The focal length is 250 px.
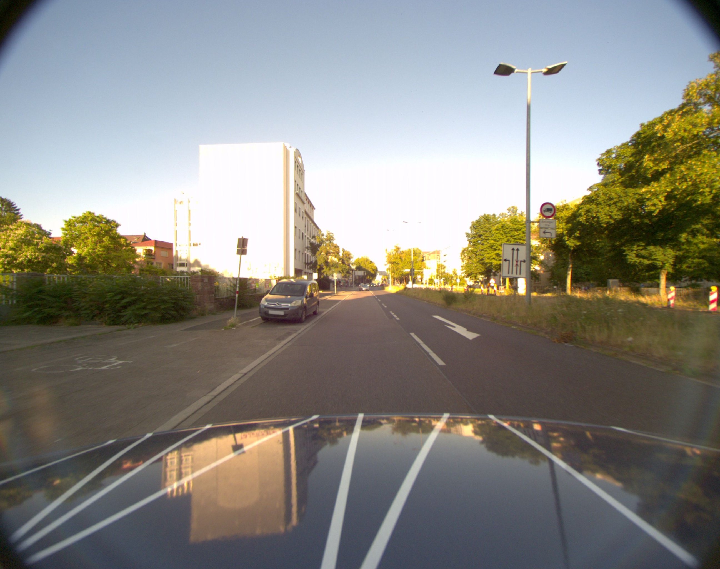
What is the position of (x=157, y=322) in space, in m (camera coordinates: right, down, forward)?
(-7.08, 1.22, 8.78)

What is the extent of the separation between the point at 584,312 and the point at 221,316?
1356cm

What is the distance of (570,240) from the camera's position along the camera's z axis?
23.4m

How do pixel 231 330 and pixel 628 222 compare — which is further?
pixel 628 222

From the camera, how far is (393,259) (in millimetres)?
52414

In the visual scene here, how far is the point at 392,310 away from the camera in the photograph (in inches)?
590

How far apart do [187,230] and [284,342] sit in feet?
161

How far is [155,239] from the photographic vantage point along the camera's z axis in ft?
224

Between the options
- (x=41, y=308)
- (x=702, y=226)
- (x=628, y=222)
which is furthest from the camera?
(x=628, y=222)

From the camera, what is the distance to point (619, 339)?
5.32 metres

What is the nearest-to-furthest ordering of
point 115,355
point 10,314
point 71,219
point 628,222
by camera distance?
point 115,355 → point 10,314 → point 628,222 → point 71,219

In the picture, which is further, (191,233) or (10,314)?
(191,233)

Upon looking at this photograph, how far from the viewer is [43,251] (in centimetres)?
4300

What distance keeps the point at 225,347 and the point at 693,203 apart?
26.7 meters

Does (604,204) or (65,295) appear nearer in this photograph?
(65,295)

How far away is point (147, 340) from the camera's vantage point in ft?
24.0

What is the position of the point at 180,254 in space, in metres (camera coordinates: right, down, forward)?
(-32.51, -5.84, 45.58)

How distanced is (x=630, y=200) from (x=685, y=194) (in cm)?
235

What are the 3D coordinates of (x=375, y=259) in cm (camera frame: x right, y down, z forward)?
(320, -618, 5533)

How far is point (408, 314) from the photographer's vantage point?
13058mm

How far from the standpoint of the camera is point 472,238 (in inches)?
2285

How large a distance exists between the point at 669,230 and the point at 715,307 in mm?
5541

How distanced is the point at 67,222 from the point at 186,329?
52.2 m
